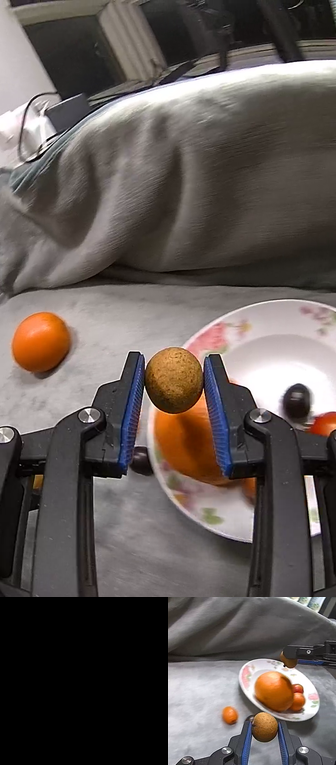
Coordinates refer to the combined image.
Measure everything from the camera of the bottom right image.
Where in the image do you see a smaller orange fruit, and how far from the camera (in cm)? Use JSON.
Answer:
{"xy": [298, 701], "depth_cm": 23.5}

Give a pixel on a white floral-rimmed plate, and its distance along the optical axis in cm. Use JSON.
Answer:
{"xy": [310, 698], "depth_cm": 27.4}

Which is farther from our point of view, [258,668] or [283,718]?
[258,668]

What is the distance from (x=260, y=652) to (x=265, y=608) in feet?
0.421

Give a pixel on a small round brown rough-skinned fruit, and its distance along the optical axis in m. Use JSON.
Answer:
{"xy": [264, 727], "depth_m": 0.119}

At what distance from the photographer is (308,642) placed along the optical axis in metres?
0.396

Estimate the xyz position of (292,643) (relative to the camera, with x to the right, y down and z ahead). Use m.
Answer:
(0.120, -0.117, 0.383)

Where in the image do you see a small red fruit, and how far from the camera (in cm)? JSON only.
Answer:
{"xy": [298, 688], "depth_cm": 27.7}

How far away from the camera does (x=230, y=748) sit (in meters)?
0.080

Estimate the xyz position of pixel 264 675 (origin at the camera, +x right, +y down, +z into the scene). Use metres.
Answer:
(0.020, -0.010, 0.220)

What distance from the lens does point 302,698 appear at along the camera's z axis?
0.784ft

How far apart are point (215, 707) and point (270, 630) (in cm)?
22.8

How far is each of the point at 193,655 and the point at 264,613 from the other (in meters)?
0.196

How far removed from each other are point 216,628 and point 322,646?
22.1 cm

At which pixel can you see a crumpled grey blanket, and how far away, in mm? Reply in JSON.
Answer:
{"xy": [202, 618], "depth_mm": 236}

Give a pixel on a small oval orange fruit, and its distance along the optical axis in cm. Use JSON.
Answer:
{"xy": [230, 715], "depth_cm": 19.5}

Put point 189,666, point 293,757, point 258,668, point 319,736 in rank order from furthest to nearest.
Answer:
point 258,668 → point 189,666 → point 319,736 → point 293,757

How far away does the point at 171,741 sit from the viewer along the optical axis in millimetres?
147

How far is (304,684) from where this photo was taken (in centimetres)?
30.9

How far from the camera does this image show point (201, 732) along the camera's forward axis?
0.572 feet

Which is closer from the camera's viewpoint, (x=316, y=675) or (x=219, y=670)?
(x=219, y=670)

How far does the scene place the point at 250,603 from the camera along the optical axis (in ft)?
0.830

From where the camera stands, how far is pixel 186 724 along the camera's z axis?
17.6 cm
